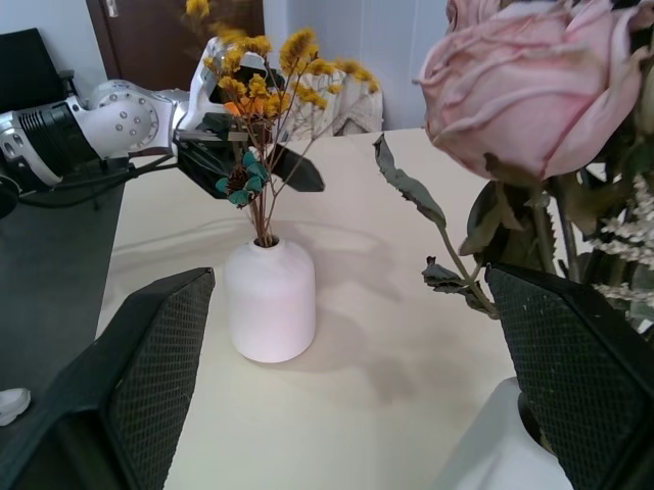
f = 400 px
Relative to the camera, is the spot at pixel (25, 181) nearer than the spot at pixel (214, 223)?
Yes.

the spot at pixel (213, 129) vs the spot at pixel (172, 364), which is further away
The spot at pixel (213, 129) is further.

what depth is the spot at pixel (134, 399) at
It's roughly 60 millimeters from the lens.

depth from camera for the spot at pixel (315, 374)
Around 346 millimeters.

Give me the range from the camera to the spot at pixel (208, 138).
Roughly 302 millimeters from the viewpoint.

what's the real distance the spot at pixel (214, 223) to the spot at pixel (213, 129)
It comes to 240 millimeters.

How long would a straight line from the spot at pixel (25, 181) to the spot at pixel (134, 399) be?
I get 339 millimeters.

